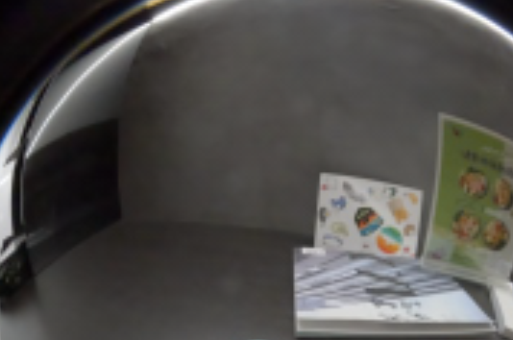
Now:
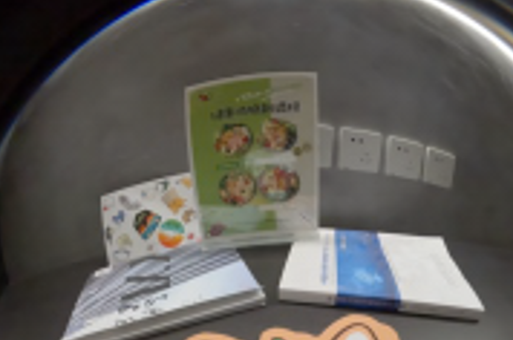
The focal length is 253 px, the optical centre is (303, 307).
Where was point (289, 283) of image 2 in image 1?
[509, 324]
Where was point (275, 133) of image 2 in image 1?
[502, 192]
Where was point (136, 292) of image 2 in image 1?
[381, 289]
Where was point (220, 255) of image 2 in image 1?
[441, 278]
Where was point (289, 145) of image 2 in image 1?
[509, 206]
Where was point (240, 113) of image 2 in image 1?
[482, 163]
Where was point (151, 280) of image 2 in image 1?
[390, 282]
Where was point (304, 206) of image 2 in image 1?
[505, 258]
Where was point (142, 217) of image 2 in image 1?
[365, 213]
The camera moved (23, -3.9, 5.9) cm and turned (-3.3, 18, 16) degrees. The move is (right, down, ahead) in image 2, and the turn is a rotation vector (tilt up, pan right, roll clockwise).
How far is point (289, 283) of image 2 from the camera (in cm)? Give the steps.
In image 1: (509, 324)
Lens distortion: too large to triangulate
Depth by eye ≈ 32.0 cm
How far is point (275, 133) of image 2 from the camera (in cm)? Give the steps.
In image 1: (502, 192)
Lens distortion: too large to triangulate
Depth by eye ≈ 32.9 cm
